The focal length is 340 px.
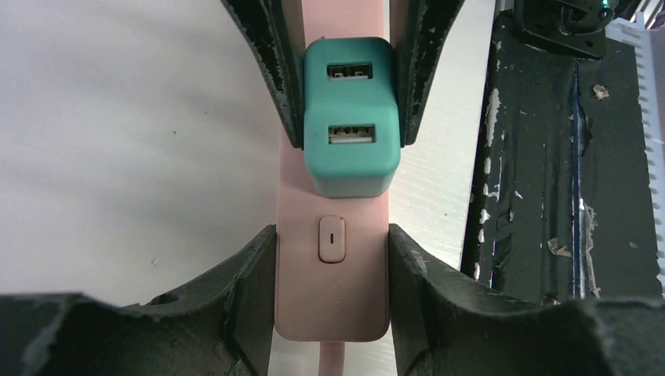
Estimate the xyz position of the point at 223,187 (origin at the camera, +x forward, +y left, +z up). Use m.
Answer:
(0.179, 0.061, 0.001)

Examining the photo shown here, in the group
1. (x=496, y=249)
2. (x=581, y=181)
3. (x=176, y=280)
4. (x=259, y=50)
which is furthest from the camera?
(x=581, y=181)

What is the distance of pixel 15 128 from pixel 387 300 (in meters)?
0.204

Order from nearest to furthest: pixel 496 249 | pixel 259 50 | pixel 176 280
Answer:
pixel 259 50
pixel 176 280
pixel 496 249

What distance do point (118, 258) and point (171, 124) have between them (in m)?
0.075

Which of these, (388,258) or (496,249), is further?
(496,249)

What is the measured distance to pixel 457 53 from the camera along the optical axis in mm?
239

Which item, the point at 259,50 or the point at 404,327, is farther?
the point at 404,327

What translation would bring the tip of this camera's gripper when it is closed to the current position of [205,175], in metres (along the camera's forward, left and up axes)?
(0.031, 0.068, 0.026)

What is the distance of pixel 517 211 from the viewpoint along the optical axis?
20.1cm

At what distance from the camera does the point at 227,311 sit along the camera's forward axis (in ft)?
0.234

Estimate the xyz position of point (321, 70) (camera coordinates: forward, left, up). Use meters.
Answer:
(0.092, 0.004, 0.032)

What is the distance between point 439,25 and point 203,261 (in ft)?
0.480

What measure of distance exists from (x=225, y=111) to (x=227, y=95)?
0.037 ft

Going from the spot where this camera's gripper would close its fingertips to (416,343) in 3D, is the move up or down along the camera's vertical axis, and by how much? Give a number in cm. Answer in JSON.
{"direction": "down", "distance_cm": 2.1}

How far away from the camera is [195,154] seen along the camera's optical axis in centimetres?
18.3

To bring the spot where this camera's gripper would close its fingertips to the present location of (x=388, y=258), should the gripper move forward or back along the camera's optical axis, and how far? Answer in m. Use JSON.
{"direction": "back", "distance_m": 0.021}

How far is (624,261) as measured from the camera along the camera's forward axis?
198 millimetres

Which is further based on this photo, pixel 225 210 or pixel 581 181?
pixel 581 181

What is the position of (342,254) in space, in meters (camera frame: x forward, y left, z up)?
(0.127, -0.002, -0.025)

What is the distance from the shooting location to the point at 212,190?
0.583 ft

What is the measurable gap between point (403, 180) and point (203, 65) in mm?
138

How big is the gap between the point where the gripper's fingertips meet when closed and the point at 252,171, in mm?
64

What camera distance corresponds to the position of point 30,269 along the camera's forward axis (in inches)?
5.99

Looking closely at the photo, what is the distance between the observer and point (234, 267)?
96 millimetres

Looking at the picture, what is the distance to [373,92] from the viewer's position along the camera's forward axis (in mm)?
89

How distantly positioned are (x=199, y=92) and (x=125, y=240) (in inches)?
3.58
